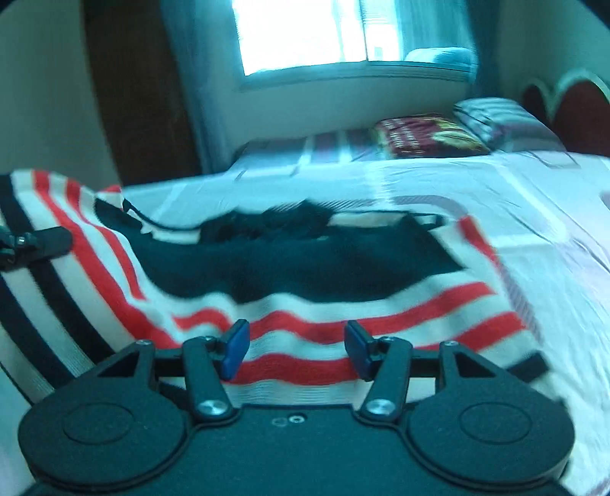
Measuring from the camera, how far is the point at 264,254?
265 mm

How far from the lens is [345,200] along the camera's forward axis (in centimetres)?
35.8

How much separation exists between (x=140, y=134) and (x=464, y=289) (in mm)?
2301

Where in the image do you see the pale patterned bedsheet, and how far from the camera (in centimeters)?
(533,214), 27.9 centimeters

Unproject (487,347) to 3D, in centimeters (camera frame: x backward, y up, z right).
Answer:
(-14.5, -5.4, 11.7)

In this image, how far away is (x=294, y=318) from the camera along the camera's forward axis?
18.9cm

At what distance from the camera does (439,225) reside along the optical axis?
0.27 meters

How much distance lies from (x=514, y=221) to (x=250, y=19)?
2.06 metres

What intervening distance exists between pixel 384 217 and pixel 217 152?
169.5 centimetres

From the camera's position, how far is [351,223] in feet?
0.99

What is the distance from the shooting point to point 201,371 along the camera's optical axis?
7.3 cm

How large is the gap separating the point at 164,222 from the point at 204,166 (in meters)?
1.60

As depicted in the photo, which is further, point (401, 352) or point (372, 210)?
point (372, 210)

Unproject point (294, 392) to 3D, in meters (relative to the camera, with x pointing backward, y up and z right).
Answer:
(-0.148, -0.074, -0.004)

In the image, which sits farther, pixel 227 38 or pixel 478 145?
pixel 227 38

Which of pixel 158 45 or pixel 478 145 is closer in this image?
pixel 478 145

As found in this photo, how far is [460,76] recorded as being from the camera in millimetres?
1412

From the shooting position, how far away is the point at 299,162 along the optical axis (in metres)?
1.33
